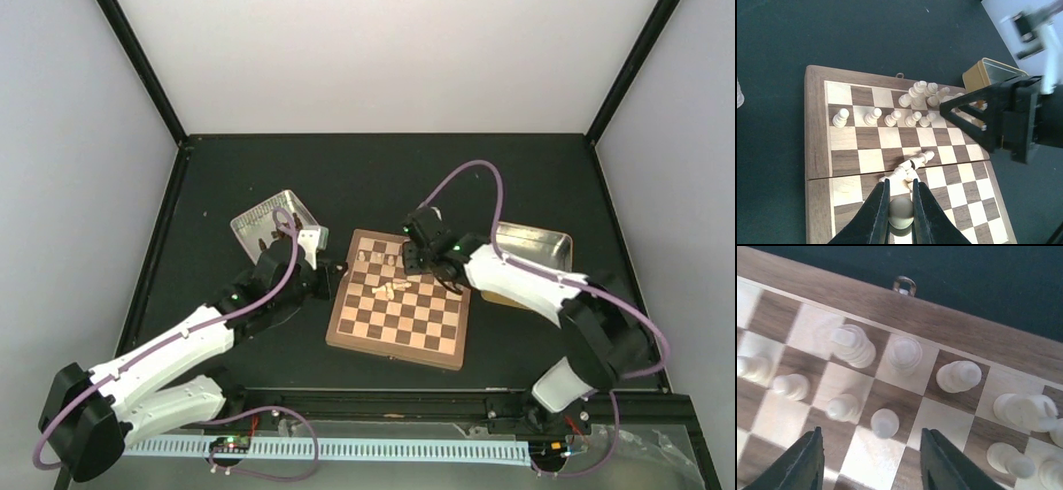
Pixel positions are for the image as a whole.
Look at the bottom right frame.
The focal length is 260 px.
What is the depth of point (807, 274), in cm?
17.2
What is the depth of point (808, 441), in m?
0.081
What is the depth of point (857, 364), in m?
0.149
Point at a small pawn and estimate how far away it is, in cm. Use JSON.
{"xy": [885, 423], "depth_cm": 12.6}
